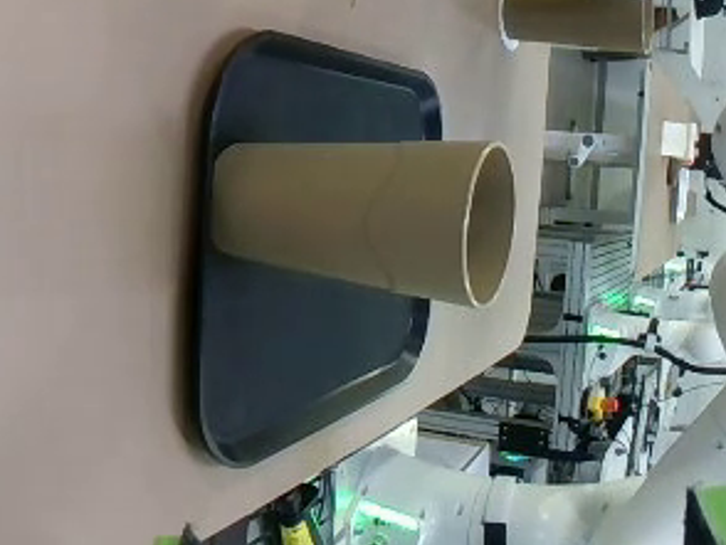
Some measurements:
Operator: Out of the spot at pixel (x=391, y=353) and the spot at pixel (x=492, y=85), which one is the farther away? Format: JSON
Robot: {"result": "spot at pixel (x=492, y=85)"}
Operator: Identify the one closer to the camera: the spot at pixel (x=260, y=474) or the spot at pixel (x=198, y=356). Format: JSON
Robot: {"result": "spot at pixel (x=198, y=356)"}
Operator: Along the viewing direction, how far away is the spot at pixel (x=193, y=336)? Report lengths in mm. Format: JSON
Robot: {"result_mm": 509}
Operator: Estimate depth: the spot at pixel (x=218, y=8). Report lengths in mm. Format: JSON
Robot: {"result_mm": 483}
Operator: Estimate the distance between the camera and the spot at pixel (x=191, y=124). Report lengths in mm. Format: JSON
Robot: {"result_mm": 478}
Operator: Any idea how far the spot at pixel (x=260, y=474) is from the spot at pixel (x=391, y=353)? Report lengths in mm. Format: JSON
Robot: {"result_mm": 205}
